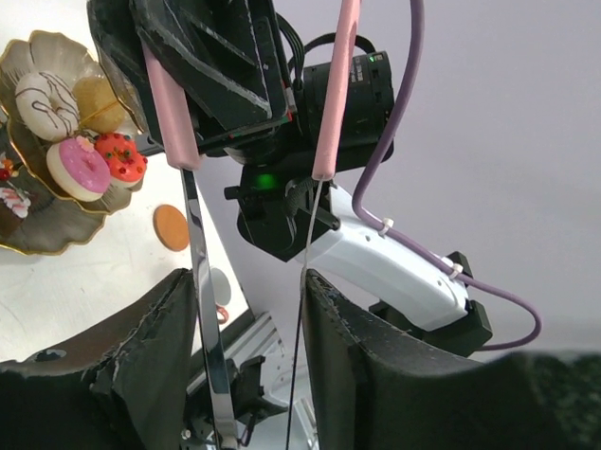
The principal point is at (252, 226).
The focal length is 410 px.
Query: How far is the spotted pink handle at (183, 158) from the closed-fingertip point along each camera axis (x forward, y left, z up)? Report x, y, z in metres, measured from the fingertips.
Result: (-0.024, 0.020, 0.039)
